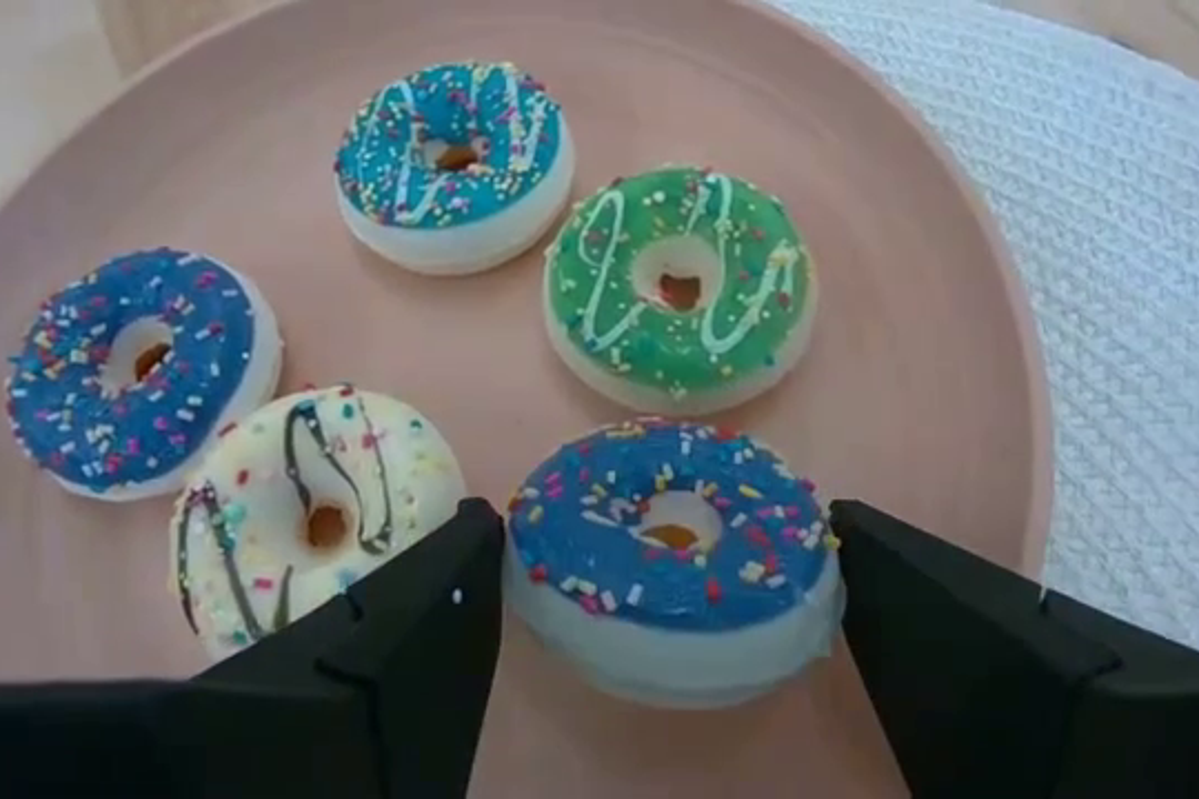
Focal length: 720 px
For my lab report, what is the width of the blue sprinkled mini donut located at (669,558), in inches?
1.8

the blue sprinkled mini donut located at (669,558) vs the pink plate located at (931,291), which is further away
pink plate

